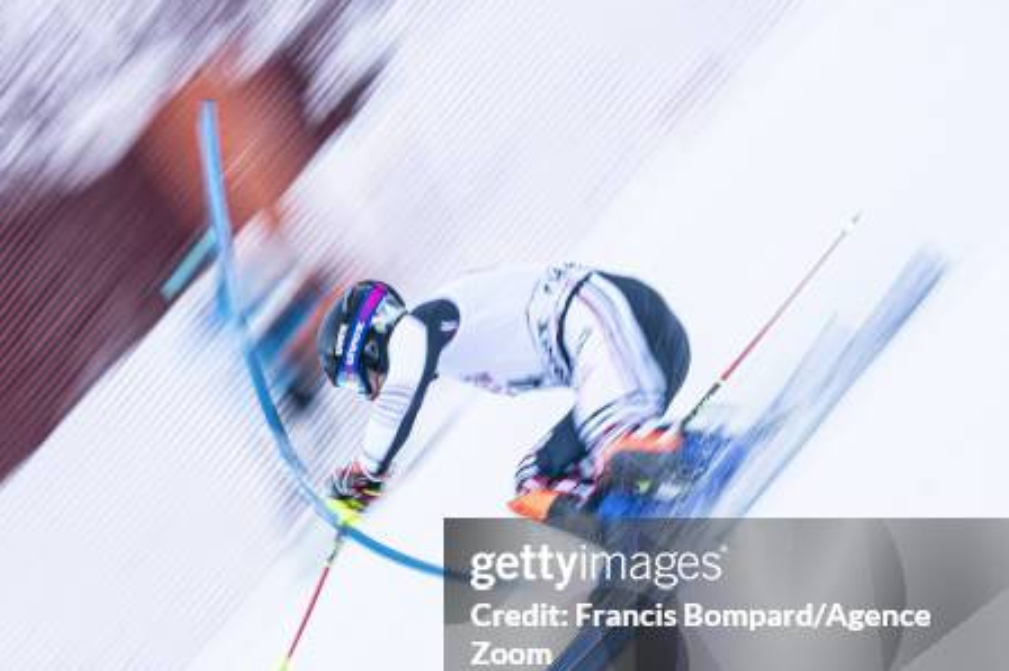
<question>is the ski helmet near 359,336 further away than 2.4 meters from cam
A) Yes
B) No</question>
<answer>A</answer>
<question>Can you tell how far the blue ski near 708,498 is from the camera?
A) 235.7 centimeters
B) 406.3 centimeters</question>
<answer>B</answer>
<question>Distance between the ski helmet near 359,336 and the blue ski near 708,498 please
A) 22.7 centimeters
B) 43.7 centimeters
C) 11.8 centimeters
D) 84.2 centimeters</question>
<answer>D</answer>
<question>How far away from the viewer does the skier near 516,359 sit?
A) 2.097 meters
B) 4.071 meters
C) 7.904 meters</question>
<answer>B</answer>
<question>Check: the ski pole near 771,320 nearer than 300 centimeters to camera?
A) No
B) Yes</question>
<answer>A</answer>
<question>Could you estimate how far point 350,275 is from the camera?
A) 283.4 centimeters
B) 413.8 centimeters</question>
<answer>B</answer>
